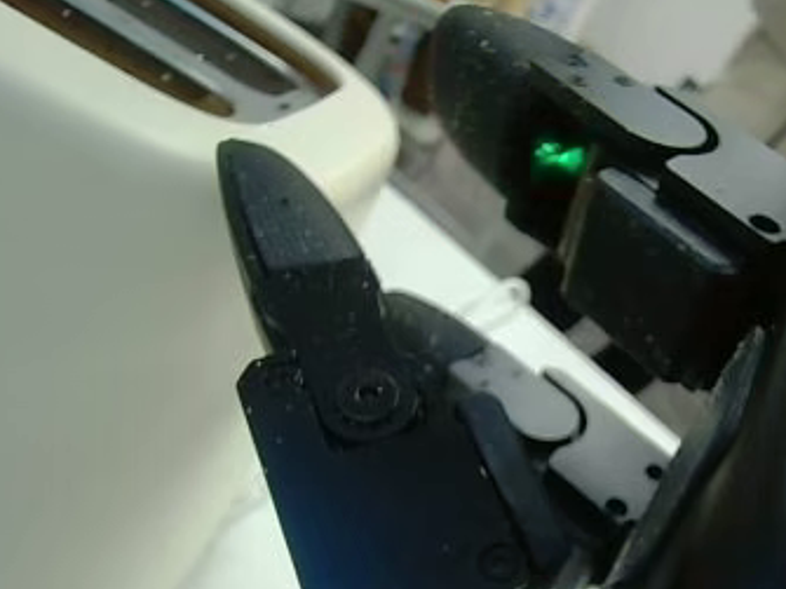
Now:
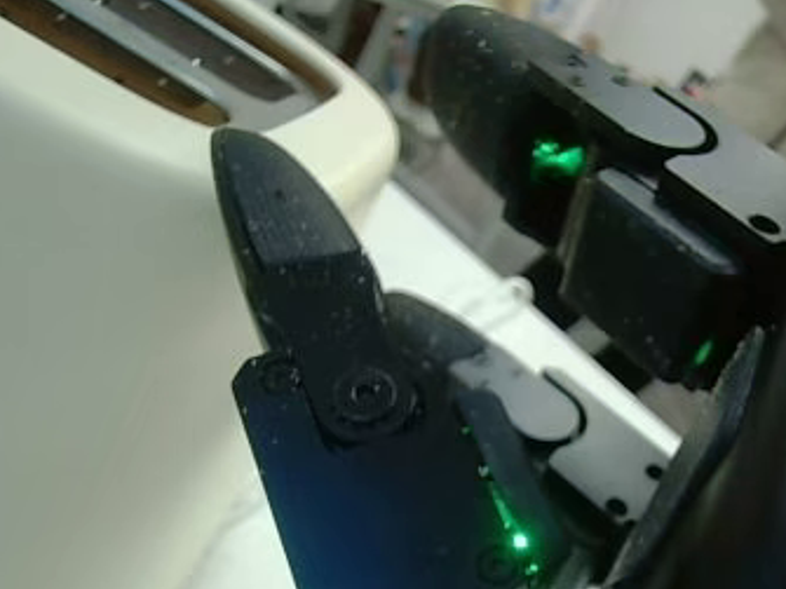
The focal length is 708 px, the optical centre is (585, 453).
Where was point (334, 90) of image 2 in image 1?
[335, 86]
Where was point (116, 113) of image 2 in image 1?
[124, 101]
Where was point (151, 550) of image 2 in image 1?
[155, 541]
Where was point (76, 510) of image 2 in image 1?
[81, 499]
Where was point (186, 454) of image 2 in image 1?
[191, 443]
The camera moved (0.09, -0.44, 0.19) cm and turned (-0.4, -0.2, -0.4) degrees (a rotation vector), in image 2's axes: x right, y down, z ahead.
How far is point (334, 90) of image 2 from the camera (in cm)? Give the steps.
Match in image 1: (335, 86)
Lens distortion: small
Without the rotation = (335, 86) rotated by (0.4, 0.2, 0.4) degrees = (339, 78)
Disparity in y = 78 - 90 = -12 px
Pixels from centre = 78 - 453 = -375 px
Depth = (focal length · move down - pixels from centre · move ahead) / disparity = (708 · (-0.44) - (-375) · 0.19) / (-12) = (-311.52 - (-71.25)) / (-12) = -240.27 / (-12) = 20.0 cm
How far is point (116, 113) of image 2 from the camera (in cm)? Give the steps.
Match in image 1: (124, 101)
Lens distortion: small
Without the rotation = (124, 101) rotated by (0.4, 0.2, 0.4) degrees = (128, 92)
Disparity in y = 92 - 113 = -21 px
Pixels from centre = 92 - 453 = -361 px
Depth = (focal length · move down - pixels from centre · move ahead) / disparity = (708 · (-0.44) - (-361) · 0.19) / (-21) = (-311.52 - (-68.59)) / (-21) = -242.93 / (-21) = 11.6 cm
